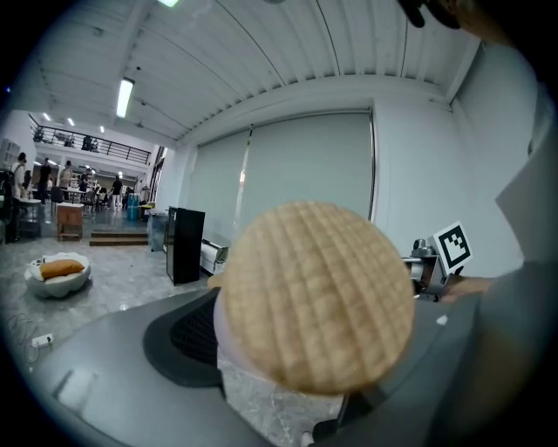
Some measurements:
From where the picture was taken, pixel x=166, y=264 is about 1588 mm away.
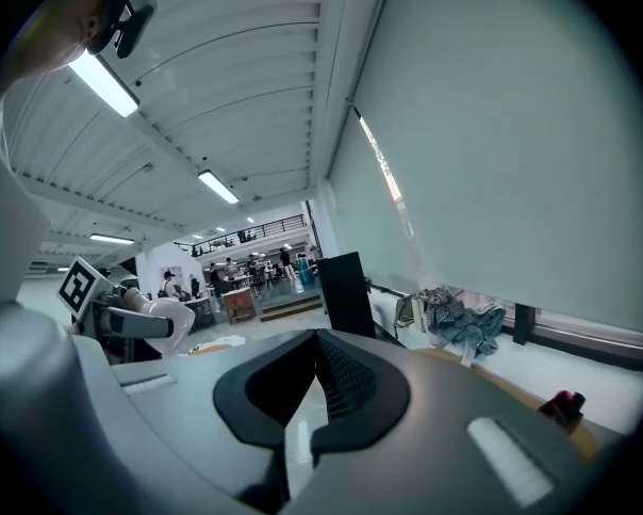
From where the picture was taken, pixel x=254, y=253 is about 4573 mm away.
